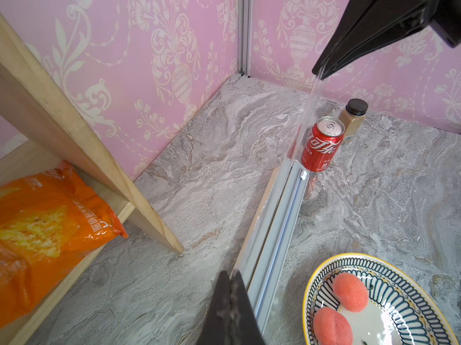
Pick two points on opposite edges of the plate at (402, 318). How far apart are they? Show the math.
True span ≈ 19.2 cm
Opposite edges: (303, 299), (431, 299)
Apparent span = 431 - 303 = 128 px
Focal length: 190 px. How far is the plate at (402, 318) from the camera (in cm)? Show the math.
Distance from the camera = focal length * true span / apparent span = 190 * 19.2 / 128 = 28.5 cm
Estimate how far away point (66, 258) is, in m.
0.152
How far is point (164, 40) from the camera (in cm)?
43.0
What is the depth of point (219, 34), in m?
0.597
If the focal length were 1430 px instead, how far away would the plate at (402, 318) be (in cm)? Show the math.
Distance from the camera = focal length * true span / apparent span = 1430 * 19.2 / 128 = 214.5 cm
